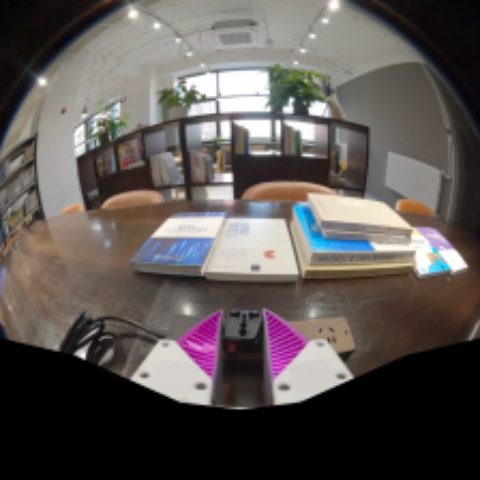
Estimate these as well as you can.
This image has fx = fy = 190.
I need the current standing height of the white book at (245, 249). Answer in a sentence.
I'd say 2.0 centimetres.
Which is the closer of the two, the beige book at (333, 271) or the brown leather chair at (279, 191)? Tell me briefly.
Going with the beige book.
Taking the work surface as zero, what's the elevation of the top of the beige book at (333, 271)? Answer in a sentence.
It reaches 2.2 centimetres.
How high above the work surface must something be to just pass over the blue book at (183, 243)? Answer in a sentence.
Its top is 3.2 centimetres up.
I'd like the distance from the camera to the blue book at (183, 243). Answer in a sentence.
It's about 36.9 centimetres away.
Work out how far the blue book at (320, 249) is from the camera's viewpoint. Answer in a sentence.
It's roughly 28.9 centimetres from the lens.
